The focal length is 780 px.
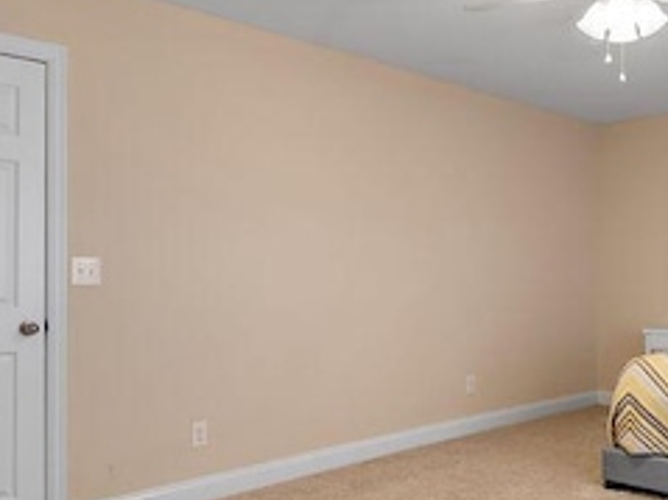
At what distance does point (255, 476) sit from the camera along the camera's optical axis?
404cm

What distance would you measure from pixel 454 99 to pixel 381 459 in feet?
7.82

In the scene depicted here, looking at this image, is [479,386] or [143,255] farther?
[479,386]

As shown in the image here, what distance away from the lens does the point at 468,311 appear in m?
5.24

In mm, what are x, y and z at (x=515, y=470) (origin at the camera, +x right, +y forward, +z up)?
(1012, 4148, -1227)

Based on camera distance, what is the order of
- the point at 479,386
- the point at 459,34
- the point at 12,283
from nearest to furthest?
the point at 12,283 < the point at 459,34 < the point at 479,386

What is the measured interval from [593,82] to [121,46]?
9.37 feet

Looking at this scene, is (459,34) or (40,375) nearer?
(40,375)

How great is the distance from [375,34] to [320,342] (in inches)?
65.7

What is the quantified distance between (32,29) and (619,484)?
10.8 ft

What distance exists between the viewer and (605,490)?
3652mm

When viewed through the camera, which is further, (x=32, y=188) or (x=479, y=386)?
(x=479, y=386)

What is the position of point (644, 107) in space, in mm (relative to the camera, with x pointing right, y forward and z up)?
(2304, 5601, 1050)

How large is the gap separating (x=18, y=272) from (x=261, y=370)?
125 cm

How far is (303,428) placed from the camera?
4287 millimetres

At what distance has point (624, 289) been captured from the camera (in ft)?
19.8

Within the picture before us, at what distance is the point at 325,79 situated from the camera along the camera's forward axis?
451 cm

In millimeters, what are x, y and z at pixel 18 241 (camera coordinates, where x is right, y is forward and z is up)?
(-1238, 3453, 14)

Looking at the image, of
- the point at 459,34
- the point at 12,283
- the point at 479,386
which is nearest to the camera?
the point at 12,283

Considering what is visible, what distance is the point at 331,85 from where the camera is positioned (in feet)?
14.9

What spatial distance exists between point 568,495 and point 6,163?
2.86m

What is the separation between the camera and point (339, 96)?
4.57m

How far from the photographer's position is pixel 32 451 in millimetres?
3426
